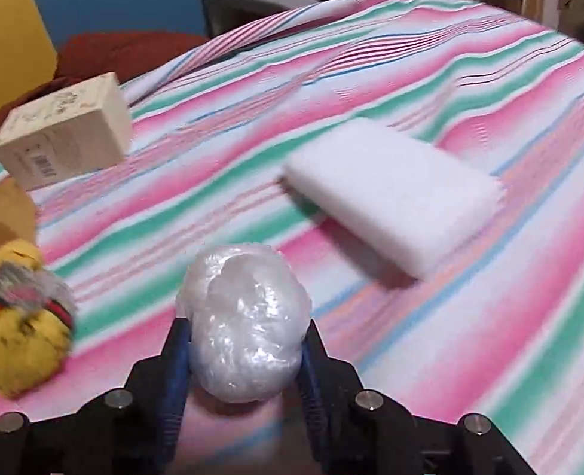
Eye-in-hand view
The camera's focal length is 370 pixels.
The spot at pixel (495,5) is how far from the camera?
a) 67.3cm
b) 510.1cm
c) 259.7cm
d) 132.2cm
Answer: d)
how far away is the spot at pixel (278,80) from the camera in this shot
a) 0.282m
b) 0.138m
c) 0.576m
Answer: a)
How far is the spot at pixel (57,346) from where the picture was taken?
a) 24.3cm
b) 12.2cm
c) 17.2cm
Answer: b)
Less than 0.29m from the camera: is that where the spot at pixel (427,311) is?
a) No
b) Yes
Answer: b)
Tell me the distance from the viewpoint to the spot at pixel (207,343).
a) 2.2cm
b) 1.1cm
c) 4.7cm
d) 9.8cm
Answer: d)
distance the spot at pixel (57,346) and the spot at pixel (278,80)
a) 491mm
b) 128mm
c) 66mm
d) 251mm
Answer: d)
